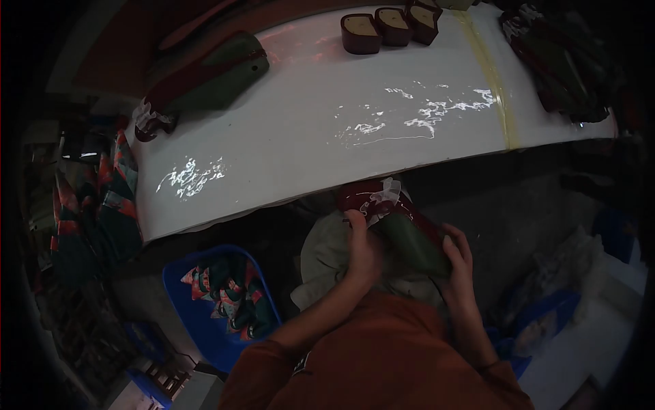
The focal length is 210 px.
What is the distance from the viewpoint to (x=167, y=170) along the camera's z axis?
0.28 metres

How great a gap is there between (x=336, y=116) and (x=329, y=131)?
0.074 ft

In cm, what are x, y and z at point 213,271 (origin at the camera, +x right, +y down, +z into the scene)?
(-45.6, 22.1, 67.0)

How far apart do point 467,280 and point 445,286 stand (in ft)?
0.14

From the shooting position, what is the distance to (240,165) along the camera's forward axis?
27.2cm

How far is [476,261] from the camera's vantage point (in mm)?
1009

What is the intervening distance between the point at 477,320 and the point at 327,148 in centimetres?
38.0

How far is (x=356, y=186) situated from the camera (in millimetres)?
290

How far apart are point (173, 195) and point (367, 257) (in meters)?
0.35

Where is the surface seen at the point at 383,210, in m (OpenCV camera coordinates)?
(0.066, -0.004, 0.285)

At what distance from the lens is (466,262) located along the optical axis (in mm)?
298

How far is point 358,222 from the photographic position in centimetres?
28.8

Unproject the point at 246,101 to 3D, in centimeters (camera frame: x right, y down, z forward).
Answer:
(-12.7, -15.9, 25.0)

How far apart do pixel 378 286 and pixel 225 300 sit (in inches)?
22.73

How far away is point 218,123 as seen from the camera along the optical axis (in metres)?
0.26

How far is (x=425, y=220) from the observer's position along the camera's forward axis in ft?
1.09

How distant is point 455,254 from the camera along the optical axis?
295mm
